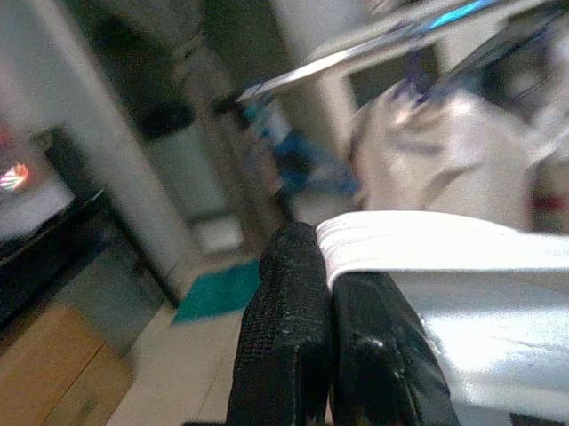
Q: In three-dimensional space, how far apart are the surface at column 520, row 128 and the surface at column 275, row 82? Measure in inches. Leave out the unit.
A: 12.7
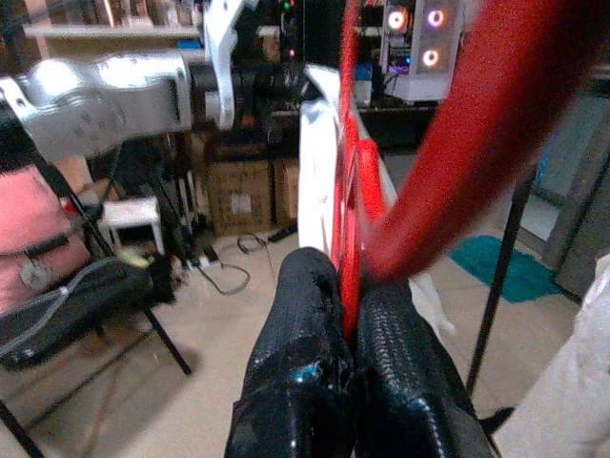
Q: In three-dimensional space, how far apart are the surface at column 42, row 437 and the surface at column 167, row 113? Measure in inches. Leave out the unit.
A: 39.8
